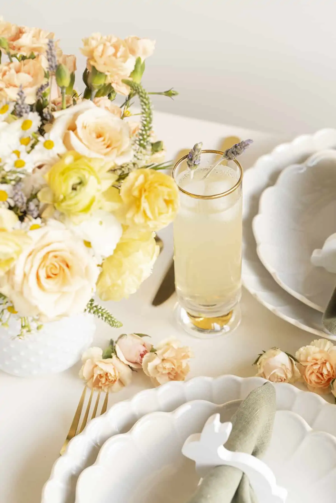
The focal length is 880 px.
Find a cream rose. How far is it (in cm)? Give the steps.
Position in the image: (94, 133)
Edges: (55, 114), (132, 152)
Size in the image = √((132 − 55)² + (152 − 114)²) = 86 px
True size ≈ 6.2 cm
Distance from the camera = focal length × true size / size in the image = 880 × 6.2 / 86 = 63.4 cm
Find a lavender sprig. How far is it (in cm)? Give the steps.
Position in the image: (231, 153)
Edges: (203, 178), (251, 139)
Size in the image = √((251 − 203)² + (178 − 139)²) = 62 px
True size ≈ 5.0 cm
Distance from the camera = focal length × true size / size in the image = 880 × 5.0 / 62 = 71.0 cm
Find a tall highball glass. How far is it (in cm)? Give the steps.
Position in the image: (209, 245)
Edges: (207, 337), (209, 151)
Size in the image = √((209 − 207)² + (337 − 151)²) = 186 px
True size ≈ 16.4 cm
Distance from the camera = focal length × true size / size in the image = 880 × 16.4 / 186 = 77.6 cm
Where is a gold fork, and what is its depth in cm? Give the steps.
Position in the image: (85, 415)
Edges: (60, 453), (100, 389)
Size in the image = √((100 − 60)² + (453 − 389)²) = 75 px
True size ≈ 6.4 cm
Distance from the camera = focal length × true size / size in the image = 880 × 6.4 / 75 = 75.1 cm
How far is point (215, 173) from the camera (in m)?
0.767
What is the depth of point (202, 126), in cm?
102.5
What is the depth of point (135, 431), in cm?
70.2
